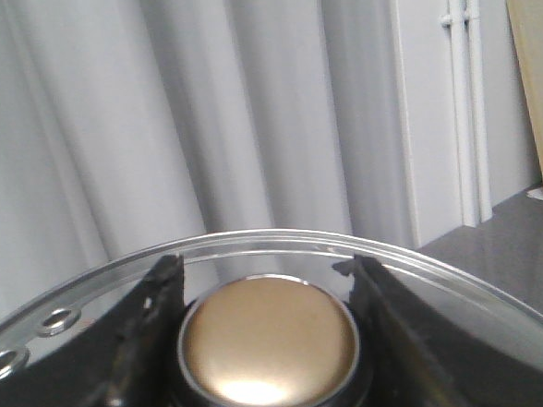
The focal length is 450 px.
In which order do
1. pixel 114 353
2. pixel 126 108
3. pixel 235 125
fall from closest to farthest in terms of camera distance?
1. pixel 114 353
2. pixel 126 108
3. pixel 235 125

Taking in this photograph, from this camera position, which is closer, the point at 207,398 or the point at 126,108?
the point at 207,398

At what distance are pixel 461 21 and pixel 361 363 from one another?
801 mm

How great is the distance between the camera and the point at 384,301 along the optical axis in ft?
0.299

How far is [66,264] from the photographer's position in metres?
0.480

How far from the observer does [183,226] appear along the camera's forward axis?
0.536 m

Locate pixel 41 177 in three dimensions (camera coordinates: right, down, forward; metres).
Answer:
(-0.230, -0.026, 0.455)

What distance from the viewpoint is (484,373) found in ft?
0.211

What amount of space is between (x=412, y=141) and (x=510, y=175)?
0.289 m

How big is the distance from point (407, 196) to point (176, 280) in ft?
2.341

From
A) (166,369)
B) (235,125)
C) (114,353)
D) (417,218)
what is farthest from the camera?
(417,218)

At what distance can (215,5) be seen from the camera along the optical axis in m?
0.530

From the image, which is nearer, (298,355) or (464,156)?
(298,355)

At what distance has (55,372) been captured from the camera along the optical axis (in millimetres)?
63

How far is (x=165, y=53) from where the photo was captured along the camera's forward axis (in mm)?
525

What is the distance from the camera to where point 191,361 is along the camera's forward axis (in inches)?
3.43

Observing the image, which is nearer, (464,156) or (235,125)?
(235,125)

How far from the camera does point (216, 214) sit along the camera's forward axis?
60.0 centimetres

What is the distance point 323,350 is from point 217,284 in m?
0.028

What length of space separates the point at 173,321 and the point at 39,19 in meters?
0.450

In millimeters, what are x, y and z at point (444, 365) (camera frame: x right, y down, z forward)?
(25, 23, 67)

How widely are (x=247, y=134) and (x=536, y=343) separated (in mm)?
454

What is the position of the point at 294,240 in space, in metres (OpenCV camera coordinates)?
(0.011, 0.018, 0.226)
